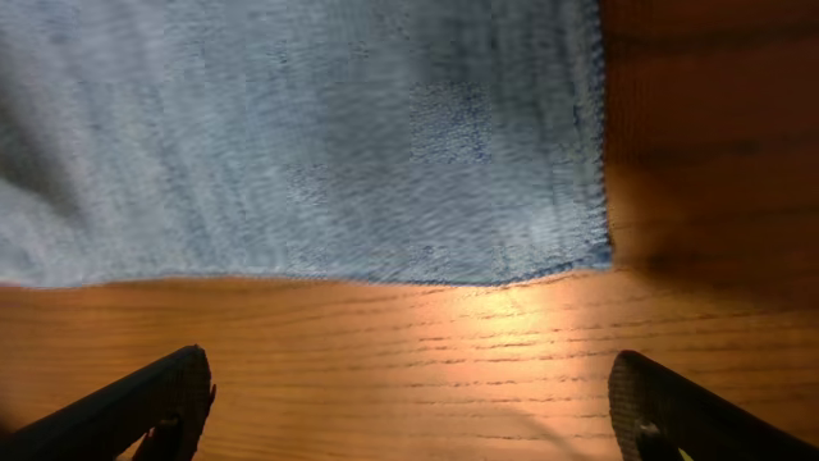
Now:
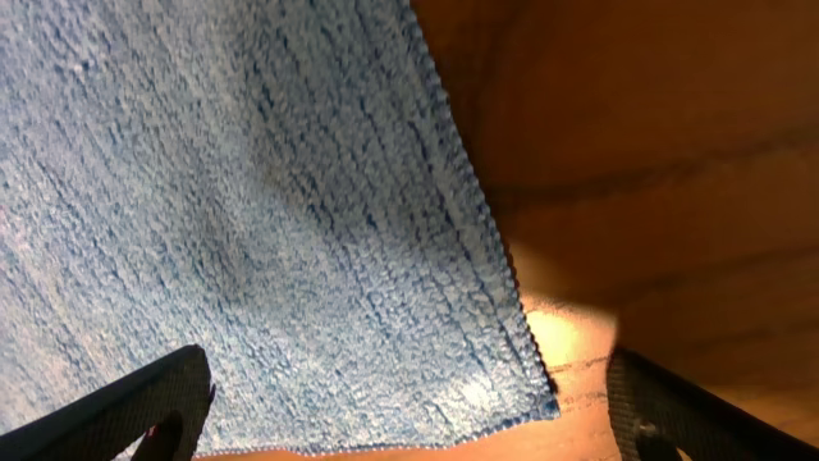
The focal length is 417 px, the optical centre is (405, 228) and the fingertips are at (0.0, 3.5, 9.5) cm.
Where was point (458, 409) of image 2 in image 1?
[520, 245]
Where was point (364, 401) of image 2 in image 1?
[433, 230]
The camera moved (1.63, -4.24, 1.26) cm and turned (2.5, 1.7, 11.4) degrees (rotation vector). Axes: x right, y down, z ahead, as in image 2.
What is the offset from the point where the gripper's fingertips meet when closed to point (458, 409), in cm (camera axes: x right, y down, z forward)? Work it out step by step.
In image 1: (520, 245)
Lens distortion: small
Corrected for the turn = (520, 245) rotated by (-2.5, -1.7, -11.4) degrees = (510, 241)
Shift in y = 241 - 409 = -168 px
Pixels from centre = 241 - 228 = 13 px
Depth = (focal length × move down - pixels from centre × move ahead) / shift = (417 × (-4.24) - 13 × 1.26) / (-168) = (-1768.08 - 16.38) / (-168) = -1784.46 / (-168) = 10.6 cm
Right of the camera = (x - centre x) × depth / focal length = (458 - 405) × 10.6 / 417 = 1.3 cm
Down from the camera = (y - centre y) × depth / focal length = (409 - 228) × 10.6 / 417 = 4.6 cm
Offset = (right, down, depth) - fingertips = (1.3, 4.6, 10.6) - (0.0, 3.5, 9.5) = (1.3, 1.1, 1.1) cm
Is that point where the fingertips would close? maybe
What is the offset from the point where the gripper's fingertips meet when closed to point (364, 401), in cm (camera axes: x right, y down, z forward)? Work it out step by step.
In image 1: (433, 230)
Lens distortion: small
Corrected for the turn = (433, 230) rotated by (-2.5, -1.7, -11.4) degrees = (422, 244)
Shift in y = 244 - 401 = -157 px
Pixels from centre = 244 - 228 = 16 px
Depth = (focal length × move down - pixels from centre × move ahead) / shift = (417 × (-4.24) - 16 × 1.26) / (-157) = (-1768.08 - 20.16) / (-157) = -1788.24 / (-157) = 11.4 cm
Right of the camera = (x - centre x) × depth / focal length = (364 - 405) × 11.4 / 417 = -1.1 cm
Down from the camera = (y - centre y) × depth / focal length = (401 - 228) × 11.4 / 417 = 4.7 cm
Offset = (right, down, depth) - fingertips = (-1.1, 4.7, 11.4) - (0.0, 3.5, 9.5) = (-1.1, 1.2, 1.9) cm
Is that point where the fingertips would close? no
